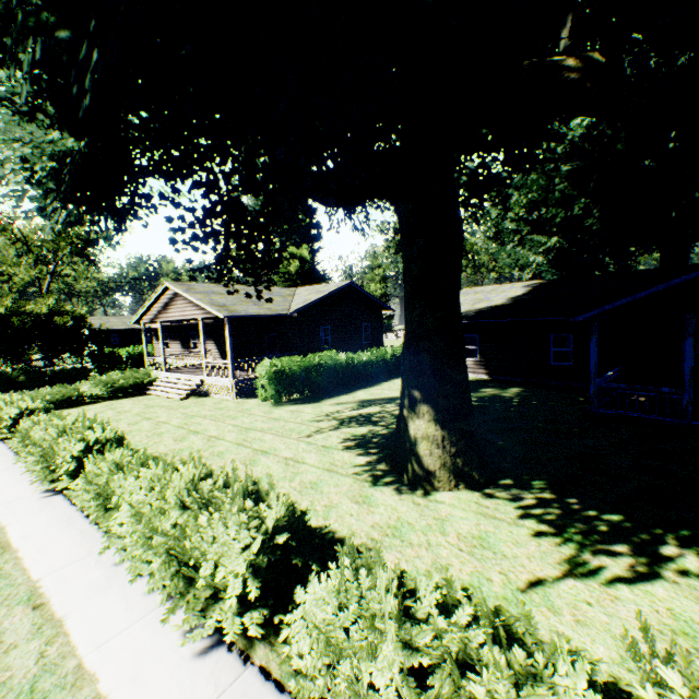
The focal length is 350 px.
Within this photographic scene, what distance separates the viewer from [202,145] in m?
10.2

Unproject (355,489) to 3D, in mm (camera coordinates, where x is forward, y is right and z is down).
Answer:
(8180, 141, 3285)

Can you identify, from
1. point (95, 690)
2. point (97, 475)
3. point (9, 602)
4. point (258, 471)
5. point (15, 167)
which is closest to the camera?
point (95, 690)

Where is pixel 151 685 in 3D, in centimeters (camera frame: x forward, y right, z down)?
(383, -217, 368)

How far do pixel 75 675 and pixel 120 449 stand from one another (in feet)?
19.9

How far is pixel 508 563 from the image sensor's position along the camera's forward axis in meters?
5.54

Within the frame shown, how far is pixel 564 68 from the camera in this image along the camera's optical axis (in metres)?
6.05

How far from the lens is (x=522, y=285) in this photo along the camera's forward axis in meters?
23.2

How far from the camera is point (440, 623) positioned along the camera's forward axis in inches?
140

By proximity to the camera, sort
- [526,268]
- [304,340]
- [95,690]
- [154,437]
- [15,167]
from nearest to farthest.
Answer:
[95,690], [15,167], [154,437], [304,340], [526,268]

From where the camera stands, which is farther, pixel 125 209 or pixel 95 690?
pixel 125 209

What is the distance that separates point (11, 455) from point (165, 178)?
10.3 metres

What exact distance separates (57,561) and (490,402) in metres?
14.8

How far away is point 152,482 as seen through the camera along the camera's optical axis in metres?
6.30

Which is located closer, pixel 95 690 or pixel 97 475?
pixel 95 690

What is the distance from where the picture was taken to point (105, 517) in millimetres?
7039

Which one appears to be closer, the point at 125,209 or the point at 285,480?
the point at 125,209

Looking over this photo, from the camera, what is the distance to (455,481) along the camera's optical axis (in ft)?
25.9

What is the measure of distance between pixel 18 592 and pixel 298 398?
13.3 m

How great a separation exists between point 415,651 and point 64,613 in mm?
4921

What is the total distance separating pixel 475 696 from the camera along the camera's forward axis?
2.93 metres

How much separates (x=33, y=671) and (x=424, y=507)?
6159 millimetres

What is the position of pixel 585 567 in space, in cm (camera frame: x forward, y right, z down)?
(536, 363, 334)
